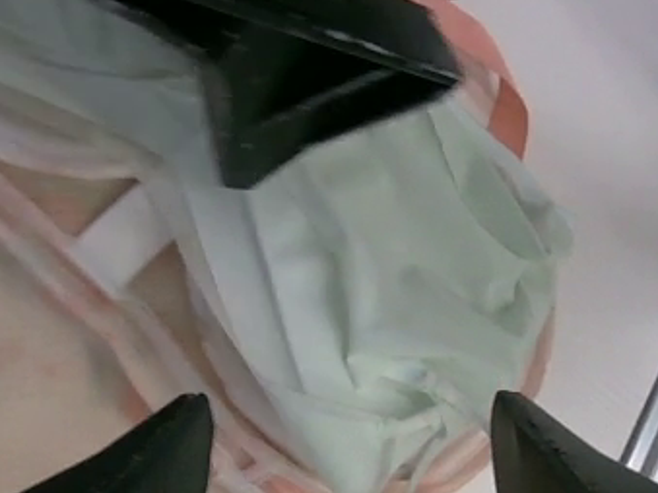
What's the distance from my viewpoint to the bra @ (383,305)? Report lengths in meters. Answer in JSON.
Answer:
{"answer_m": 0.269}
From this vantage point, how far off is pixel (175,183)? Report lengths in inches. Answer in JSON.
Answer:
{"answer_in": 10.5}
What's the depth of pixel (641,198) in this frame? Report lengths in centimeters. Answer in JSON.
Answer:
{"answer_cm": 40.2}
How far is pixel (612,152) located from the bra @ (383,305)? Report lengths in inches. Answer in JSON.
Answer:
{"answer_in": 7.6}
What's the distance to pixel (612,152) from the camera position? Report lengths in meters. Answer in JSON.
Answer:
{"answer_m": 0.396}
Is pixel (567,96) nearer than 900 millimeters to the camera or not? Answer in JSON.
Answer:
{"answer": true}
